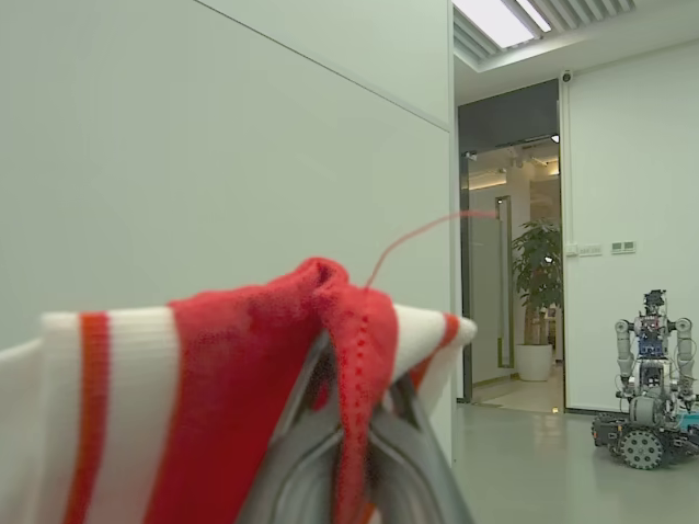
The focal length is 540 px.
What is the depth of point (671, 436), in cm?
250.6
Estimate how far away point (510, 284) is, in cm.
436.2
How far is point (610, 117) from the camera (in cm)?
328.5
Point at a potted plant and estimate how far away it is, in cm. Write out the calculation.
Location: (536, 282)
Edges: (536, 220), (540, 380)
Size in the image = sqrt((540 - 536)^2 + (380 - 220)^2) = 160 px
Real size: about 124.4 cm
Distance = focal length * real size / size in the image = 540 * 124.4 / 160 = 419.9 cm
